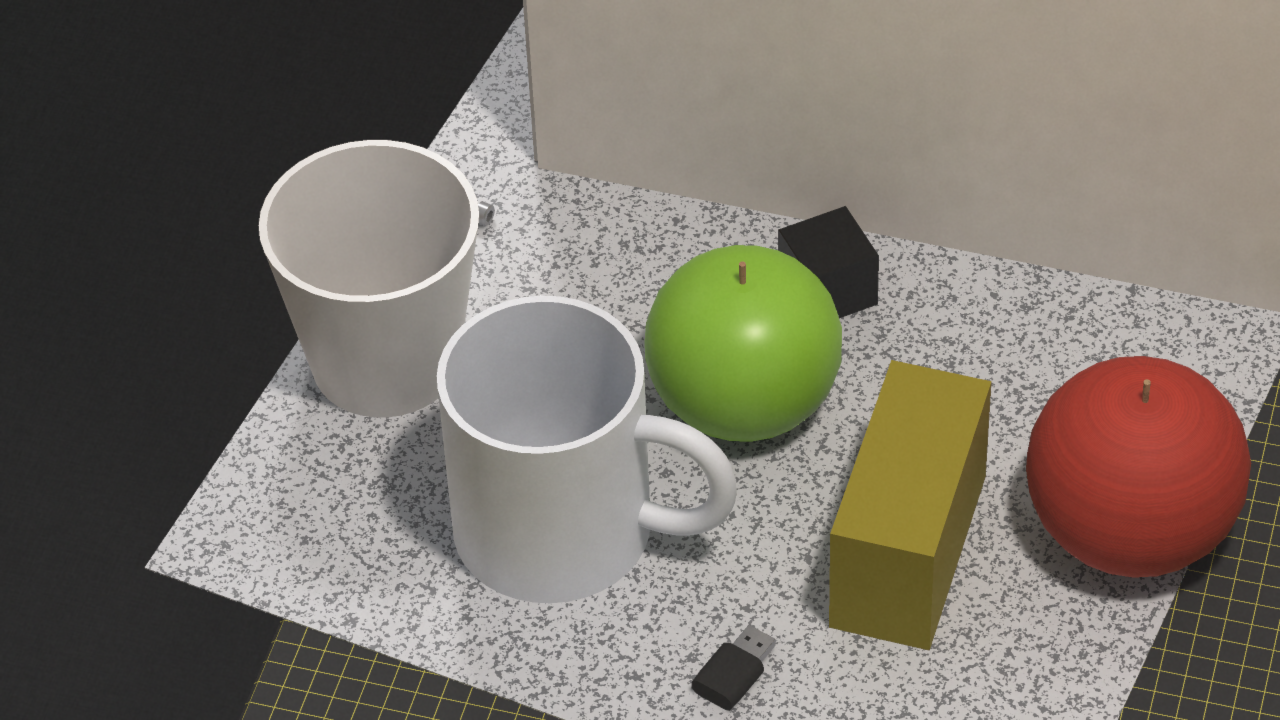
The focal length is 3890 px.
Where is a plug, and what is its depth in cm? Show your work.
Pixel: (733, 668)
Edges: (717, 651), (754, 681)
Size in the image = sqrt((754 - 717)^2 + (681 - 651)^2) = 48 px
Real size: about 1.8 cm
Distance = focal length * real size / size in the image = 3890 * 1.8 / 48 = 145.9 cm
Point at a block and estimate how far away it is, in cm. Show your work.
Pixel: (909, 505)
Edges: (866, 635), (950, 372)
Size in the image = sqrt((950 - 866)^2 + (635 - 372)^2) = 276 px
Real size: about 10.2 cm
Distance = focal length * real size / size in the image = 3890 * 10.2 / 276 = 143.8 cm
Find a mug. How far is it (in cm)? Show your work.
Pixel: (566, 491)
Edges: (484, 311), (628, 570)
Size in the image = sqrt((628 - 484)^2 + (570 - 311)^2) = 296 px
Real size: about 11.3 cm
Distance = focal length * real size / size in the image = 3890 * 11.3 / 296 = 148.5 cm
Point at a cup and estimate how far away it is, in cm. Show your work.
Pixel: (369, 248)
Edges: (288, 312), (475, 239)
Size in the image = sqrt((475 - 288)^2 + (312 - 239)^2) = 201 px
Real size: about 7.7 cm
Distance = focal length * real size / size in the image = 3890 * 7.7 / 201 = 149.0 cm
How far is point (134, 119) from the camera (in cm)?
267.9
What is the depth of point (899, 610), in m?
1.418
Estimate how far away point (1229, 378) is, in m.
1.512
